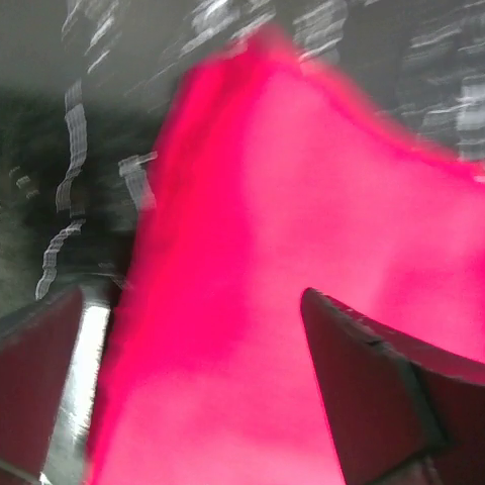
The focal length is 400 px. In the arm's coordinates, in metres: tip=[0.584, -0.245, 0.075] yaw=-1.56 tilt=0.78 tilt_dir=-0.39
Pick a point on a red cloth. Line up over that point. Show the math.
Red cloth: pixel (290, 191)
Going straight down, the gripper lands at: (160, 273)
Gap right in the picture: about 0.062 m
Gap up in the picture: about 0.039 m
Picture right, in the arm's axes = (cos(yaw), sin(yaw)) = (cos(-1.56), sin(-1.56)) = (0.011, -1.000)
Picture up, in the arm's axes = (-sin(yaw), cos(yaw)) = (1.000, 0.011)
Move = gap right * picture right + gap up * picture up = 0.062 * (0.011, -1.000) + 0.039 * (1.000, 0.011) = (0.040, -0.062) m
Goal = tip + move = (0.584, -0.245) + (0.040, -0.062) = (0.624, -0.307) m
Length of the move = sqrt(0.040^2 + (-0.062)^2) = 0.074 m
Lined up before moving (within 0.02 m)? 0.074 >= 0.02, so no
